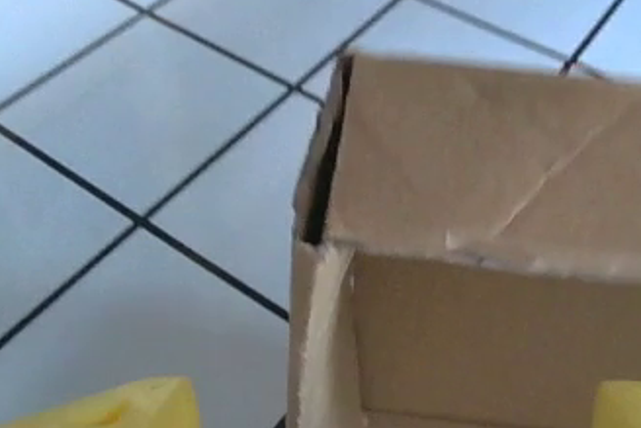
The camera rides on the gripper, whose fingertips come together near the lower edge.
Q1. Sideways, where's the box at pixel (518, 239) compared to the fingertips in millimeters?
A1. Right 20 mm

